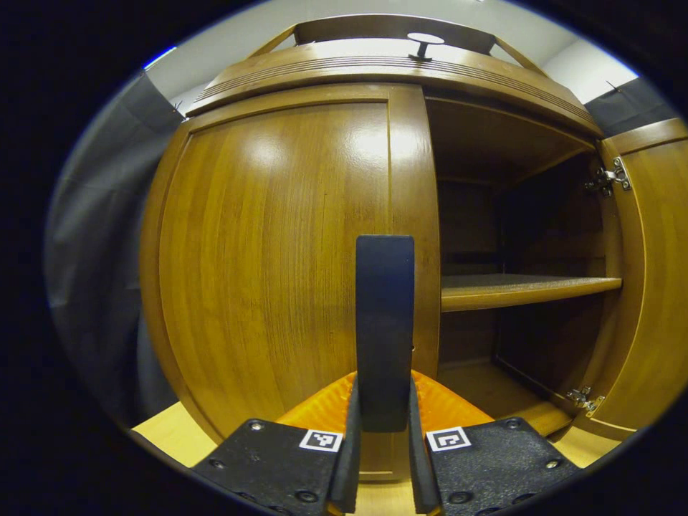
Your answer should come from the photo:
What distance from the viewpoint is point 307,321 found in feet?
0.493

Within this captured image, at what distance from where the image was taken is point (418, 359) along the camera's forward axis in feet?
0.457

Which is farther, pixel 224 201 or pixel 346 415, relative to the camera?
pixel 224 201

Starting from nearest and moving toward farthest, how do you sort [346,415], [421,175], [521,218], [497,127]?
1. [346,415]
2. [421,175]
3. [497,127]
4. [521,218]

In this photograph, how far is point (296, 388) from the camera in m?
0.149

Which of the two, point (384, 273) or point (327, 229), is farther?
point (327, 229)

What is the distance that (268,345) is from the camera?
0.500ft

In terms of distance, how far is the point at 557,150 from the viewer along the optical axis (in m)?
0.179

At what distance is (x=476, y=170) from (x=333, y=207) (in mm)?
358

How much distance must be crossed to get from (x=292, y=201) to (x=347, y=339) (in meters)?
0.114

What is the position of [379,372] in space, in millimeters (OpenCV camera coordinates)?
(16, 66, 103)

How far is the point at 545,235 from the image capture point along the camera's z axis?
289 millimetres

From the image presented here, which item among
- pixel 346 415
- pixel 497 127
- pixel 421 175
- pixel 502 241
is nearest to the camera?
pixel 346 415

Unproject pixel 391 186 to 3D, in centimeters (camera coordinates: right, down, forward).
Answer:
(3.2, -5.7, 15.0)

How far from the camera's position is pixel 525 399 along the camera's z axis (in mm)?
249

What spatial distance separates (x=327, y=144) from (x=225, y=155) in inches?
3.64

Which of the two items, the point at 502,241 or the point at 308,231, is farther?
the point at 502,241

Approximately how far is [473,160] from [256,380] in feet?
1.456

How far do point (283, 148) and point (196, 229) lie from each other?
10.1cm

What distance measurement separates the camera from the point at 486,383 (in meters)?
0.360

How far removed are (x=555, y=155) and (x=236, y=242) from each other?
1.382ft

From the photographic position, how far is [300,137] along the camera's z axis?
6.16 inches

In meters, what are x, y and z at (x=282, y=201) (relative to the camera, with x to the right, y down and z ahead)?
(-0.045, -0.046, 0.156)
